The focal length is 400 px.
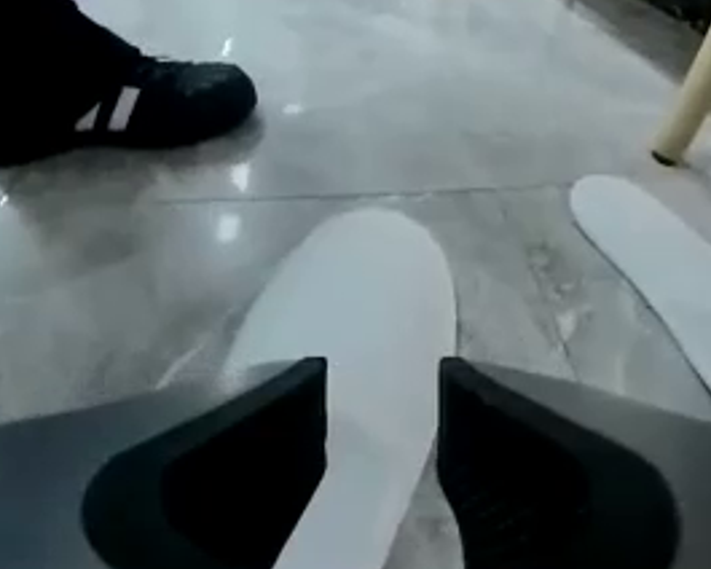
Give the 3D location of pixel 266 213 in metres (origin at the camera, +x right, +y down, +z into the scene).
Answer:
(-0.064, -0.049, 0.286)

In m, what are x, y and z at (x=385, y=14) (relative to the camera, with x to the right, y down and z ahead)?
(0.041, -0.405, 0.524)

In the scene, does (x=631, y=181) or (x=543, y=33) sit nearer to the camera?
(x=631, y=181)

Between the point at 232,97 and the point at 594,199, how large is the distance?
0.316 meters

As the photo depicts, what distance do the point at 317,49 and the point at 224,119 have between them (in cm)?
20.0

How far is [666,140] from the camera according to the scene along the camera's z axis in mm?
313

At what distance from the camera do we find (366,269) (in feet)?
0.855

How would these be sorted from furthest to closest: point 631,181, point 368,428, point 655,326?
point 631,181 > point 655,326 > point 368,428

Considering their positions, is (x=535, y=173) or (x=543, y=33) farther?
(x=543, y=33)

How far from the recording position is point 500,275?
25.9cm

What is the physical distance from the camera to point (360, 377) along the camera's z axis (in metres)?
0.223

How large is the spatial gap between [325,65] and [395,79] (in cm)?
8.5

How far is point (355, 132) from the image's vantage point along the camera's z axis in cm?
34.2

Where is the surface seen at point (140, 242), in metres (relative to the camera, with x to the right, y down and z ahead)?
(-0.147, -0.023, 0.266)

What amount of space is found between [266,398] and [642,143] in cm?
43.5

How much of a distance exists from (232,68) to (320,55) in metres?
0.159

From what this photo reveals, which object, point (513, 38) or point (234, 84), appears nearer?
point (234, 84)

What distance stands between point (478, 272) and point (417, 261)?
0.134ft

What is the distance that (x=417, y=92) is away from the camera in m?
0.387

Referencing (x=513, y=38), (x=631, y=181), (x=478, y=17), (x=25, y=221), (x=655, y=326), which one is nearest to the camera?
(x=655, y=326)

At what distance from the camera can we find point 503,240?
27.5cm

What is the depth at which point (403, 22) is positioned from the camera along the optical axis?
0.507 m

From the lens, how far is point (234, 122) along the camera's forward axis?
33.6 cm
